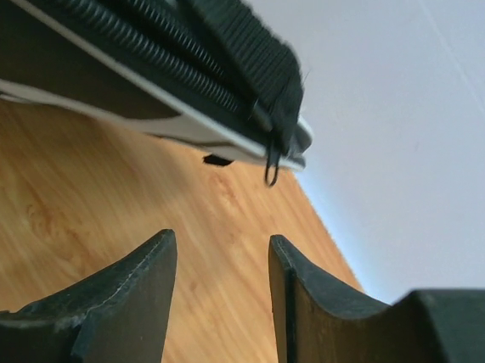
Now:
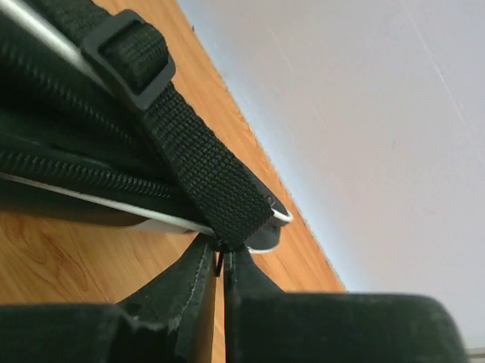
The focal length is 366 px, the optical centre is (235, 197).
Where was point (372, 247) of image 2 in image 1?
[397, 253]
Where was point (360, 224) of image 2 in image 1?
[383, 230]
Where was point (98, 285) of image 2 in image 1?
hidden
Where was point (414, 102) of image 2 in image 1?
[437, 102]
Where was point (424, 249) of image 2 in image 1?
[452, 254]
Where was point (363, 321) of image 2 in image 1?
on the gripper
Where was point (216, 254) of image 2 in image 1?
on the gripper
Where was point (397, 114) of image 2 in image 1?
[419, 116]
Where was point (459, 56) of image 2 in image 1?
[482, 54]
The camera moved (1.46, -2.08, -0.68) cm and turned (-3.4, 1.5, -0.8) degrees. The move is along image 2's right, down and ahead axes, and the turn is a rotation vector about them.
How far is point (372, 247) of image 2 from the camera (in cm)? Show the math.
Match in image 1: (397, 253)
Lens distortion: small
Corrected for the turn = (397, 253) rotated by (3.4, -1.5, 0.8) degrees = (384, 233)
Shift in y = 233 - 247 = -14 px
Pixels from centre = 233 - 197 = 36 px
Depth = (focal length * move down - pixels from centre * move ahead) / shift = (366 * (-2.08) - 36 * (-0.68)) / (-14) = (-761.28 - (-24.48)) / (-14) = -736.8 / (-14) = 52.6 cm
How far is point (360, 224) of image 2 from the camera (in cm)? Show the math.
Match in image 1: (383, 230)
Lens distortion: small
Corrected for the turn = (383, 230) rotated by (3.4, -1.5, 0.8) degrees = (371, 210)
Shift in y = 210 - 224 = -14 px
Pixels from centre = 210 - 197 = 13 px
Depth = (focal length * move down - pixels from centre * move ahead) / shift = (366 * (-2.08) - 13 * (-0.68)) / (-14) = (-761.28 - (-8.84)) / (-14) = -752.44 / (-14) = 53.7 cm
